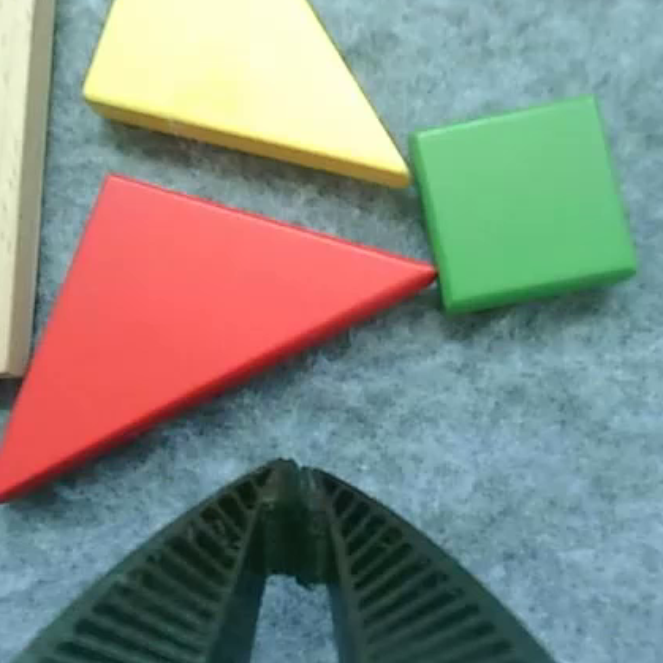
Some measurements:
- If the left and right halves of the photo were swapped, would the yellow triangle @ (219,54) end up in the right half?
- yes
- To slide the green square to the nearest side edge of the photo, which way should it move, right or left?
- right
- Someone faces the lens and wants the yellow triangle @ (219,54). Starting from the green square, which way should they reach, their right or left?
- right
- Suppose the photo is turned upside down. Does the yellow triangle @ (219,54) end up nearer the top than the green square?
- no
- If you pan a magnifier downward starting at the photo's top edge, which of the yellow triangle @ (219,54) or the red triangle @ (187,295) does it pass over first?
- the yellow triangle
